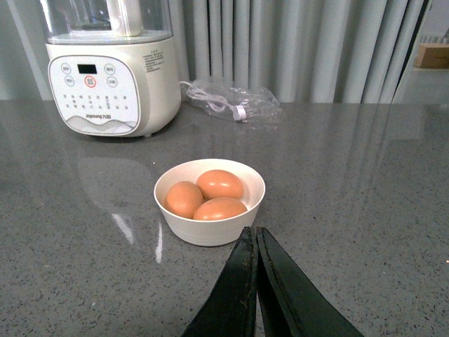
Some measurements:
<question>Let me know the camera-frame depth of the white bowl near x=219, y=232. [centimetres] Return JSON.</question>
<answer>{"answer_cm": 26.9}</answer>
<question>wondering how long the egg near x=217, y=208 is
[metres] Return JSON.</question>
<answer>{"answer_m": 0.051}</answer>
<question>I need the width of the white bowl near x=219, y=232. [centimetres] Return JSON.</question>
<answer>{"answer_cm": 11.1}</answer>
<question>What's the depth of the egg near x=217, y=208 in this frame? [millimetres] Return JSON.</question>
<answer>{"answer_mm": 277}</answer>
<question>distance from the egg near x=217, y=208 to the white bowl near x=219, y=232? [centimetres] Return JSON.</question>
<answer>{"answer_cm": 2.3}</answer>
